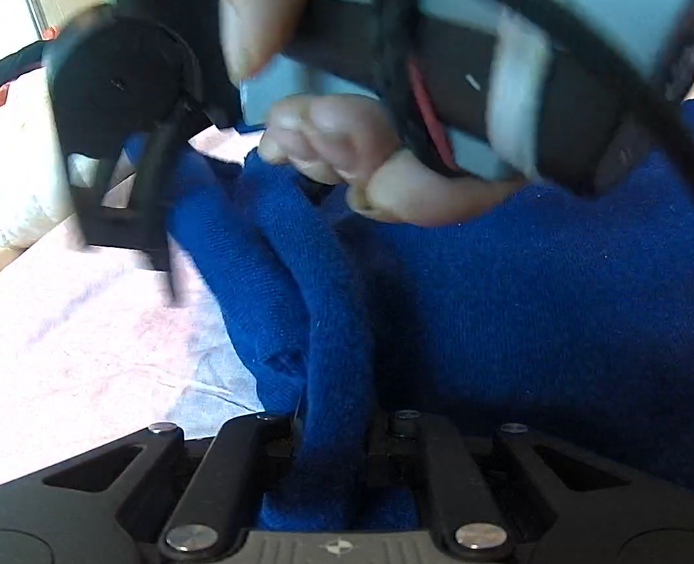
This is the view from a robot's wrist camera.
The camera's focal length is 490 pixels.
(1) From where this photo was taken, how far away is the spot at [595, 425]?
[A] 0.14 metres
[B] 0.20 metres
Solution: A
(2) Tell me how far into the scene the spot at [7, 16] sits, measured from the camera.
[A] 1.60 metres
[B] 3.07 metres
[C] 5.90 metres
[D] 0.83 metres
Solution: A
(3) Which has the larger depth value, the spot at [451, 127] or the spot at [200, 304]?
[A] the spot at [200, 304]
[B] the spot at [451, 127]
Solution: A
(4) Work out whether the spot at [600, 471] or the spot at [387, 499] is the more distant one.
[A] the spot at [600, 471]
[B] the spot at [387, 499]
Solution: B
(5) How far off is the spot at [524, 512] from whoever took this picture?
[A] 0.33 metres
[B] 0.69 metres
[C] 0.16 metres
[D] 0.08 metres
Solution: D
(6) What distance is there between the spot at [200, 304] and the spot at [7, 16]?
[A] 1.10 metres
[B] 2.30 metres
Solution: B
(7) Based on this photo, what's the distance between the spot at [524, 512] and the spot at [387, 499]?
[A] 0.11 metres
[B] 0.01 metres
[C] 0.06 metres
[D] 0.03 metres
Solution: C
